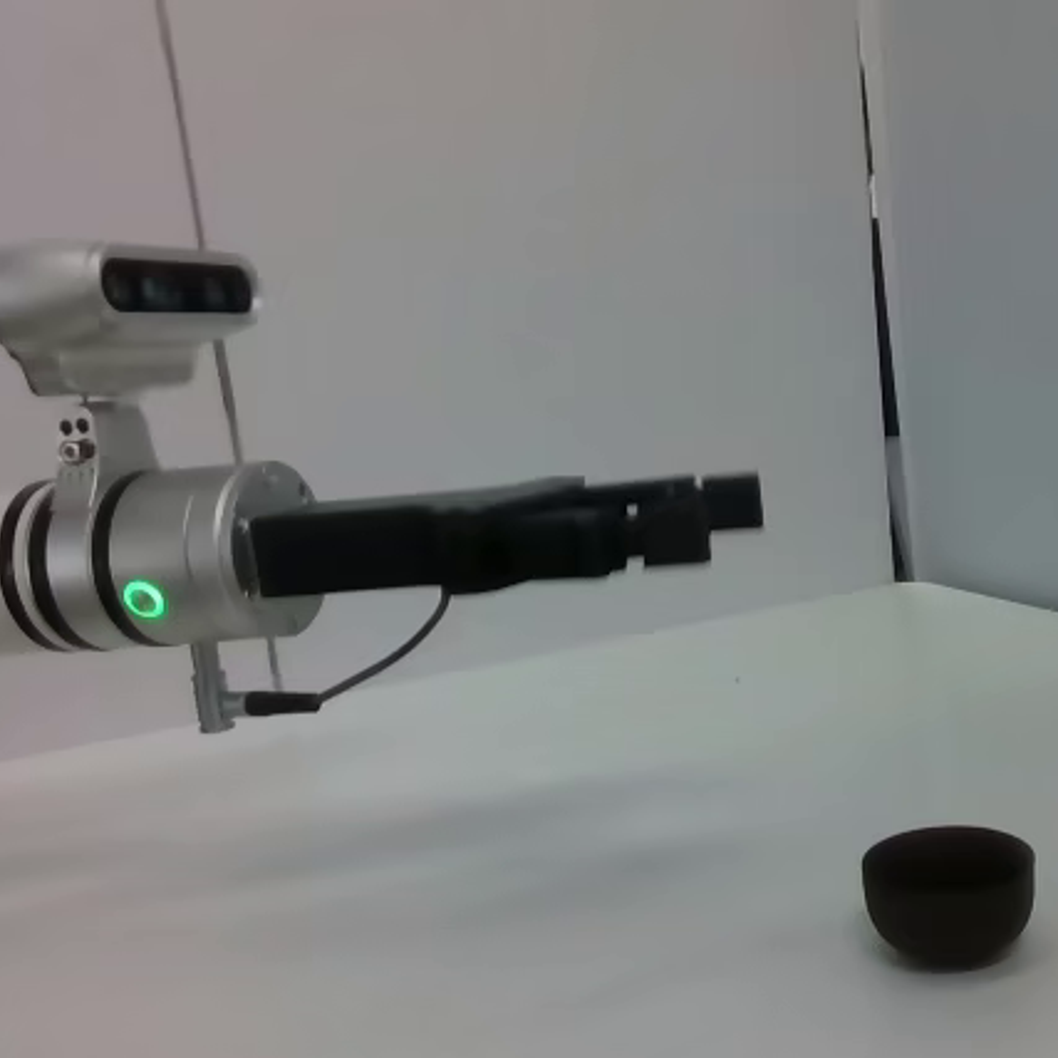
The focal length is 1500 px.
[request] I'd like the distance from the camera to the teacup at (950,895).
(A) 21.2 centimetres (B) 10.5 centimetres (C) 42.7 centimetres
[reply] C
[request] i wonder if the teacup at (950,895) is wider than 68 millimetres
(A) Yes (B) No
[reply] B
